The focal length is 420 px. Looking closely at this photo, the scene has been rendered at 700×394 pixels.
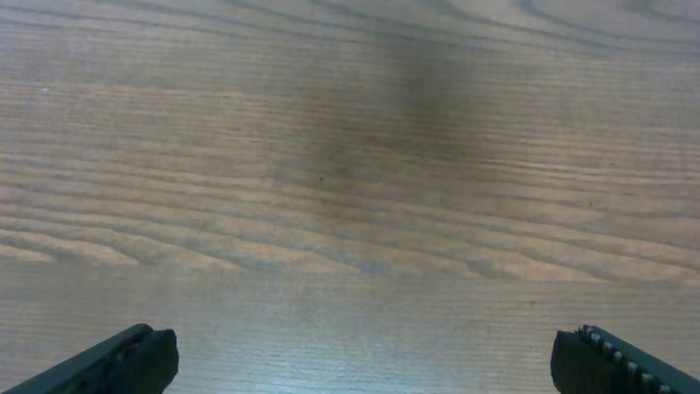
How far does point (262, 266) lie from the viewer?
30.5 cm

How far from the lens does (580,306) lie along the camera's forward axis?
0.297 m

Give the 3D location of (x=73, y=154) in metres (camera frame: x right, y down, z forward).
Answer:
(-0.213, -0.033, 0.327)

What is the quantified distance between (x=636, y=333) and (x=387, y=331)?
18.4 cm

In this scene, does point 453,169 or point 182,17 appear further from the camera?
point 182,17

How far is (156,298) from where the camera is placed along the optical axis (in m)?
0.300

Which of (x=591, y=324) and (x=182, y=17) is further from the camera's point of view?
(x=182, y=17)

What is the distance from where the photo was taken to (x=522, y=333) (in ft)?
0.961

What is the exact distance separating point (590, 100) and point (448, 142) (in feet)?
0.420

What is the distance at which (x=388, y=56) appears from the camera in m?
0.347

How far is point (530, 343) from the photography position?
11.46 inches

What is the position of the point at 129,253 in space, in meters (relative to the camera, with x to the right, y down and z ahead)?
(-0.161, 0.042, 0.308)

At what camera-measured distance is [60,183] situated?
32.1cm

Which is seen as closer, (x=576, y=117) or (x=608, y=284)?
(x=608, y=284)

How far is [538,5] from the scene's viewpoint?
0.360 metres

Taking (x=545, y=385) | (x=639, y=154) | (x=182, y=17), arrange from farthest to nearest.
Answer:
(x=182, y=17) > (x=639, y=154) > (x=545, y=385)

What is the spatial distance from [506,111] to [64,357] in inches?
14.75

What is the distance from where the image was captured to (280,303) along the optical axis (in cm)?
29.9

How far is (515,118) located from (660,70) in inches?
5.51

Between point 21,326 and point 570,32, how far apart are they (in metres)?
0.486

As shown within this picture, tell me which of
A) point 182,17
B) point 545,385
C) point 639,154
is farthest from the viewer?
point 182,17

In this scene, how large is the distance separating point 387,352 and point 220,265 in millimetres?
135

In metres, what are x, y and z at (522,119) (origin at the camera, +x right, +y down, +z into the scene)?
(0.141, -0.063, 0.334)
